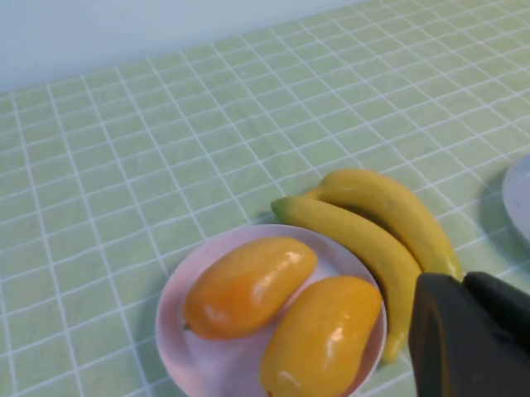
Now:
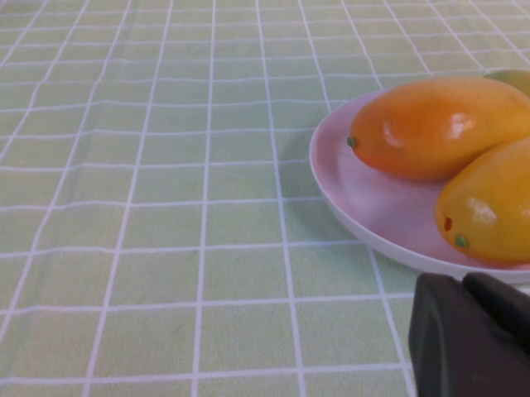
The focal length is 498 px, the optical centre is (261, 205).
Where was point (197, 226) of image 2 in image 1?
out of view
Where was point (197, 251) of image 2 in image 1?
out of view
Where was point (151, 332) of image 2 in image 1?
out of view
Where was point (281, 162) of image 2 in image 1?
[137, 344]
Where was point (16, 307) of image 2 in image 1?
out of view
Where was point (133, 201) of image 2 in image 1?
out of view
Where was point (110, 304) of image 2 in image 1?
out of view
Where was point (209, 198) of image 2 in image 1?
out of view
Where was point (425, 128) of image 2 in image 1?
[236, 312]
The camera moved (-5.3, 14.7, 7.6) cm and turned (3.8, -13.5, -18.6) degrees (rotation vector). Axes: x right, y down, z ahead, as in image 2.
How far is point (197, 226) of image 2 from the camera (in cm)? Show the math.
Same point in image 1: out of view, so can't triangulate
Estimated depth ≈ 29.8 cm
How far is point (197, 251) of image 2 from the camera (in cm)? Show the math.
Same point in image 1: out of view, so can't triangulate
Estimated depth ≈ 28.3 cm
